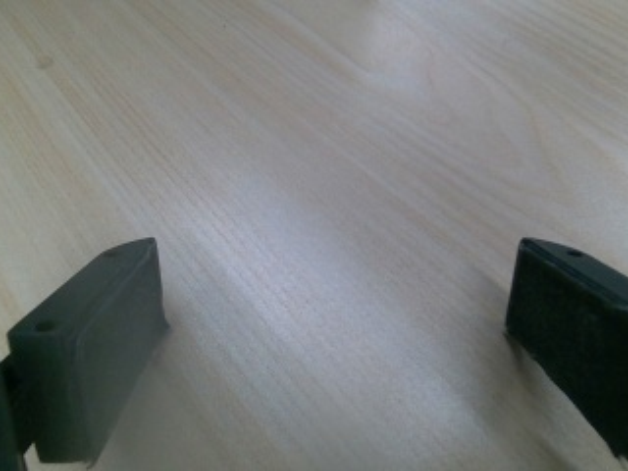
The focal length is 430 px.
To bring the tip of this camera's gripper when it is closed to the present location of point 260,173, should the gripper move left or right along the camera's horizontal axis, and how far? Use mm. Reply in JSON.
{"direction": "left", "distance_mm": 20}

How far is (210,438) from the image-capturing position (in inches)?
3.59

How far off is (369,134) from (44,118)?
10.3cm

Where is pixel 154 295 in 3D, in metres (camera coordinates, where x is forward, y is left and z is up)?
(0.085, 0.032, -0.012)

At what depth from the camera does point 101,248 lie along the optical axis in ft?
0.36

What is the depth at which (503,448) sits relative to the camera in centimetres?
9.2

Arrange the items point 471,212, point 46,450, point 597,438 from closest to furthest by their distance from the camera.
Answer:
point 46,450
point 597,438
point 471,212

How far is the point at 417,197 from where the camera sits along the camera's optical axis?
12.1 cm

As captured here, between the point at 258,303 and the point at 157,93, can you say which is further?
the point at 157,93

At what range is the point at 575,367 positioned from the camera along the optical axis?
7.4 centimetres

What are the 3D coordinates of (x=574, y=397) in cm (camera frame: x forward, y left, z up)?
(7.5, -4.5, -2.8)

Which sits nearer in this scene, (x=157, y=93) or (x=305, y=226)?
(x=305, y=226)

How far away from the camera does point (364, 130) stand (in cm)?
13.2

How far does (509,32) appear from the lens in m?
0.15

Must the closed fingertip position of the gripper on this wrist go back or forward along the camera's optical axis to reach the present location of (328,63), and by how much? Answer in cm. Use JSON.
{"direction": "forward", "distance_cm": 3.3}

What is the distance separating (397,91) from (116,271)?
0.345 ft

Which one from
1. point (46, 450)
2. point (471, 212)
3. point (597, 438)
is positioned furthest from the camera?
point (471, 212)

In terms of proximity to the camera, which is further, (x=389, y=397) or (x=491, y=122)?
(x=491, y=122)

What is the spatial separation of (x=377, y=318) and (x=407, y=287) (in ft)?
0.04

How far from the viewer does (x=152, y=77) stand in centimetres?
14.1

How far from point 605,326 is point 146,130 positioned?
12.5 cm

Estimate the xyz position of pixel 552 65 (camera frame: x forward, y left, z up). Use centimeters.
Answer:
(14.8, -8.1, 5.8)

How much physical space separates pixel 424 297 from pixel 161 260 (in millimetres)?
68

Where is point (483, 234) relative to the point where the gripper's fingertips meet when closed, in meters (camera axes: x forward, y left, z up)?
(0.004, -0.041, 0.007)

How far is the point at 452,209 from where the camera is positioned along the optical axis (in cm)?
12.0

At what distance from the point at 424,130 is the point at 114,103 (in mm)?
99

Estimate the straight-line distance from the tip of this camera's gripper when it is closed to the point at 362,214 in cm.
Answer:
1.6
